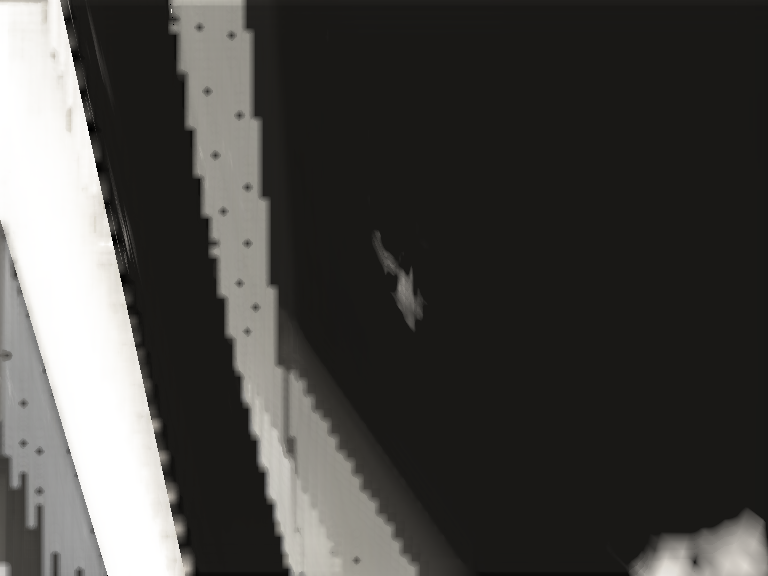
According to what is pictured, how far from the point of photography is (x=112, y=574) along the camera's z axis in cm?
60.6

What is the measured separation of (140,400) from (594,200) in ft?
1.708

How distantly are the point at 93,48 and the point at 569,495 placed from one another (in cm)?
11.0

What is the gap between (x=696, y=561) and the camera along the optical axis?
9.5 cm

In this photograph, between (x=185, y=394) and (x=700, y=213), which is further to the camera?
(x=700, y=213)

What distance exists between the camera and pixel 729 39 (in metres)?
0.074

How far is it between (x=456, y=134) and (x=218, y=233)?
1.096ft

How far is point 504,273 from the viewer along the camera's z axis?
12.6 centimetres

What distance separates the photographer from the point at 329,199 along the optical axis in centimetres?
21.3

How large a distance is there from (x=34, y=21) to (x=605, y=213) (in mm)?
429

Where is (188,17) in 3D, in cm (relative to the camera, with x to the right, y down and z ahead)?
(-12.0, -16.6, 37.8)

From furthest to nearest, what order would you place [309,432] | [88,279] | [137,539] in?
[137,539] > [88,279] > [309,432]

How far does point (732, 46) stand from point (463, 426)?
0.107 meters

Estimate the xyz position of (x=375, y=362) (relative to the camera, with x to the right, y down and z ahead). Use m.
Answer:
(-0.003, 0.025, 0.204)

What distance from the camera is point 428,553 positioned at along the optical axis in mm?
195

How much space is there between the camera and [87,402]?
521mm

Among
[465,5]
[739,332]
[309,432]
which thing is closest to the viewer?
[739,332]

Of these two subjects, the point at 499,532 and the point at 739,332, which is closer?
the point at 739,332

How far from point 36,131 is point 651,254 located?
1.464 feet

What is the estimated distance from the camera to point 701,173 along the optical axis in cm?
8.1

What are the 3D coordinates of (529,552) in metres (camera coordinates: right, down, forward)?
(0.033, 0.060, 0.139)

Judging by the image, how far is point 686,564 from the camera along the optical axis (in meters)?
0.097

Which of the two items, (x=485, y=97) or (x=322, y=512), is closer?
(x=485, y=97)
